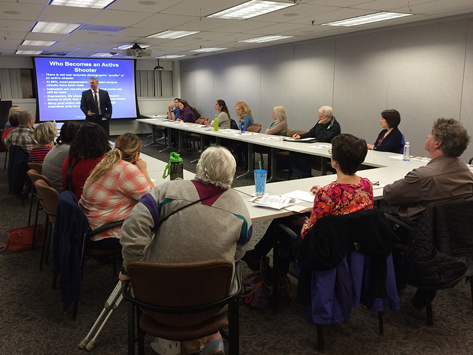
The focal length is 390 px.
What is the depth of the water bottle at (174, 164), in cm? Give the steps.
Edge pixels: (172, 151), (172, 180)
Physical size ≈ 21.5 cm
Apparent size = 180 - 151 = 29 px
Depth = focal length × physical size / apparent size = 390 × 21.5 / 29 = 289.1 cm
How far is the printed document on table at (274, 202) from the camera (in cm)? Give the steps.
Edge pixels: (256, 199), (288, 204)
Physical size ≈ 22.2 cm
Apparent size = √((288 - 256)² + (204 - 199)²) = 32 px
Depth = focal length × physical size / apparent size = 390 × 22.2 / 32 = 270.6 cm
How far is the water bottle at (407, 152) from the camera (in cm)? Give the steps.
Edge pixels: (407, 141), (406, 161)
Physical size ≈ 21.4 cm
Apparent size = √((407 - 406)² + (161 - 141)²) = 20 px
Depth = focal length × physical size / apparent size = 390 × 21.4 / 20 = 417.3 cm
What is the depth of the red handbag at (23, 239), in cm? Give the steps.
Edge pixels: (7, 241), (43, 235)
Physical size ≈ 34.3 cm
Apparent size = √((43 - 7)² + (241 - 235)²) = 36 px
Depth = focal length × physical size / apparent size = 390 × 34.3 / 36 = 371.6 cm
